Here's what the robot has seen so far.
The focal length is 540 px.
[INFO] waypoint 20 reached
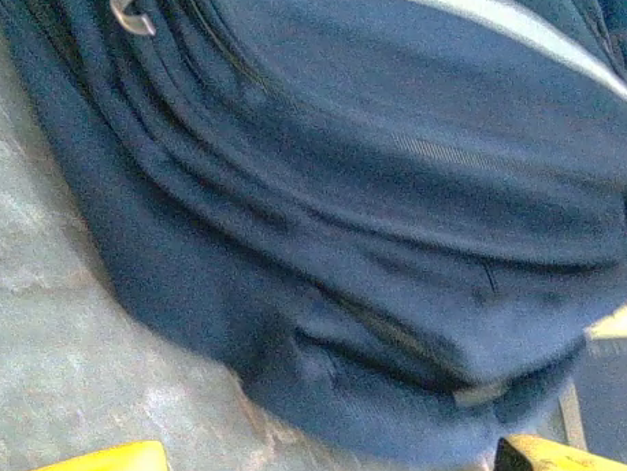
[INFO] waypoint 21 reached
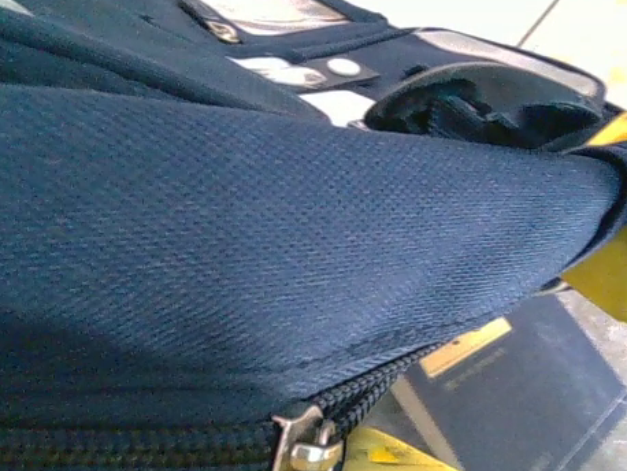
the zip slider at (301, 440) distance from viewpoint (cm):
7.0
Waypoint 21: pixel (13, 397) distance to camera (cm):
6.0
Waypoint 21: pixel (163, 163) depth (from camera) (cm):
6.3
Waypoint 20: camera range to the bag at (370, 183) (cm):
17.6
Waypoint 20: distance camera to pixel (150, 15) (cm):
15.8
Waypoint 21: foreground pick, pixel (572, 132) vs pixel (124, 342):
pixel (124, 342)
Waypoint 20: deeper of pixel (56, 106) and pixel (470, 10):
pixel (470, 10)
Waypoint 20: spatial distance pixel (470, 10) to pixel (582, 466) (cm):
18.7
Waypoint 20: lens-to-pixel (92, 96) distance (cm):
16.9
